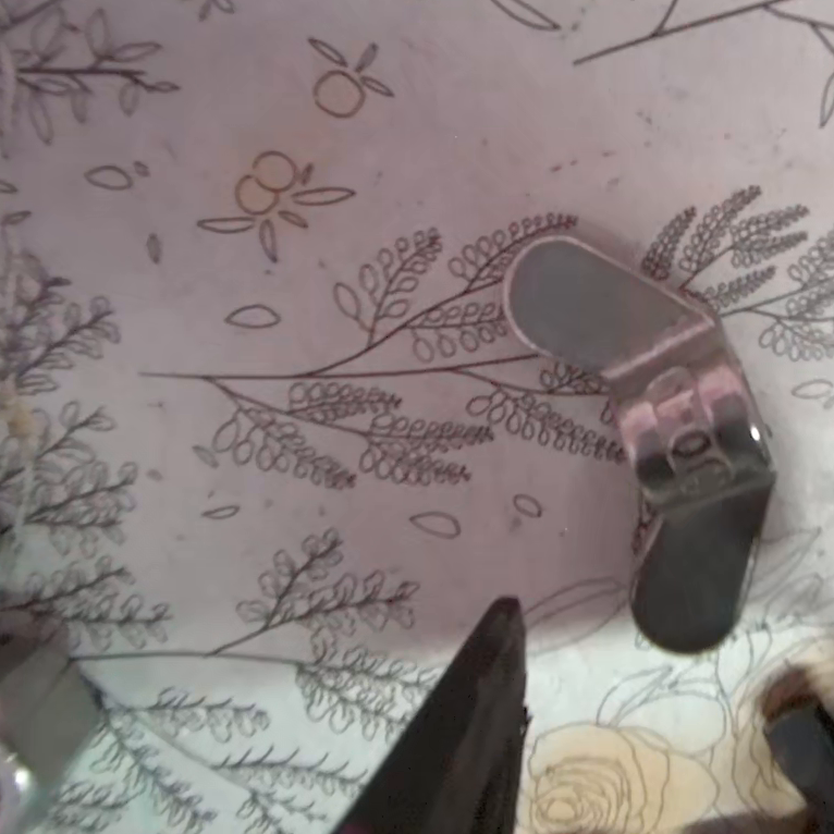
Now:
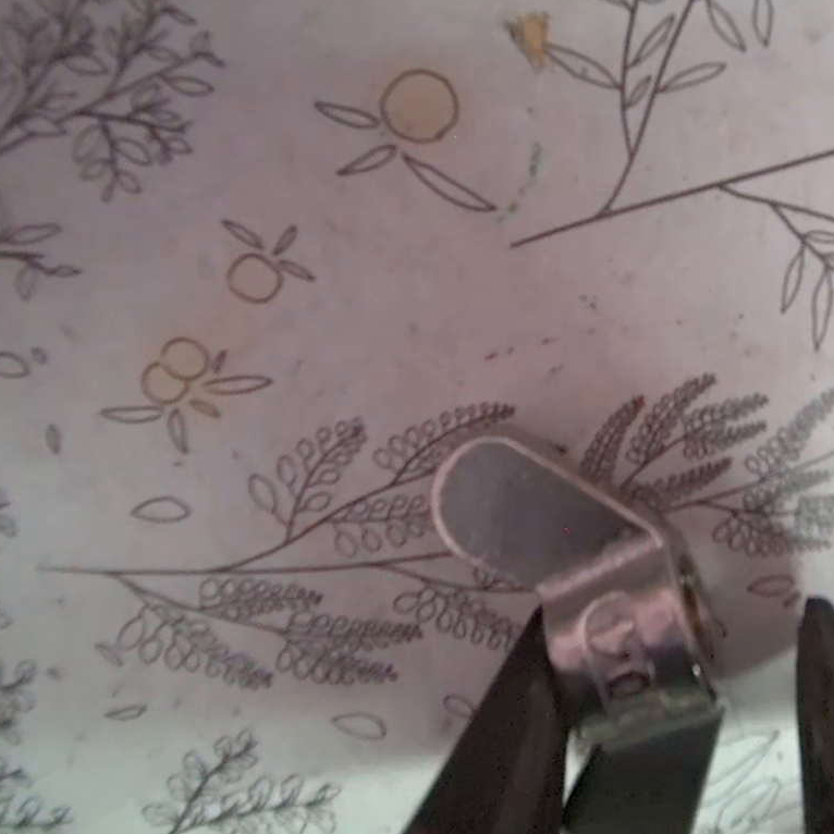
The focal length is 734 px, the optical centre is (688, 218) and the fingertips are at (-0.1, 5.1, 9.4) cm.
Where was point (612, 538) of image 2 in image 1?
[671, 324]
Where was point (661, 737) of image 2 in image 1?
[719, 503]
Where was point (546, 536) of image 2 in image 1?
[610, 322]
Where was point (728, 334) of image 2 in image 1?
[772, 148]
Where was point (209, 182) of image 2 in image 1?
[297, 2]
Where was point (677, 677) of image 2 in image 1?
[736, 442]
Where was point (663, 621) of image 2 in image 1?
[721, 392]
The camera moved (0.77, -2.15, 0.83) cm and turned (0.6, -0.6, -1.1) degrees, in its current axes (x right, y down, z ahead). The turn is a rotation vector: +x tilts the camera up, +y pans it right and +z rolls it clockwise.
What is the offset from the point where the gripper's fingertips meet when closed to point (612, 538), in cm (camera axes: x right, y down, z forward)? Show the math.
In image 1: (671, 324)
Lens distortion: small
Without the rotation = (671, 324) rotated by (-0.6, 0.6, 1.1) degrees = (677, 332)
Parallax in y = 332 − 538 = -206 px
Pixels from centre = 332 − 218 = 114 px
Depth = (focal length × move down − pixels from centre × move ahead) / parallax = (734 × (-2.15) − 114 × 0.83) / (-206) = (-1578.1 − 94.62) / (-206) = -1672.72 / (-206) = 8.1 cm
Right of the camera ≈ -0.8 cm
Down from the camera ≈ 3.3 cm
Offset = (right, down, depth) − fingertips = (-0.8, 3.3, 8.1) − (-0.1, 5.1, 9.4) = (-0.7, -1.8, -1.3) cm
Between the fingers? no
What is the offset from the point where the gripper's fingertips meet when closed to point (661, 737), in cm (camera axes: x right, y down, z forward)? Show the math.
In image 1: (719, 503)
Lens distortion: small
Without the rotation = (719, 503) rotated by (-0.6, 0.6, 1.1) degrees = (721, 513)
Parallax in y = 513 − 737 = -224 px
Pixels from centre = 513 − 218 = 295 px
Depth = (focal length × move down − pixels from centre × move ahead) / parallax = (734 × (-2.15) − 295 × 0.83) / (-224) = (-1578.1 − 244.85) / (-224) = -1822.95 / (-224) = 8.1 cm
Right of the camera ≈ -0.3 cm
Down from the camera ≈ 5.4 cm
Offset = (right, down, depth) − fingertips = (-0.3, 5.4, 8.1) − (-0.1, 5.1, 9.4) = (-0.2, 0.3, -1.3) cm
Between the fingers? yes
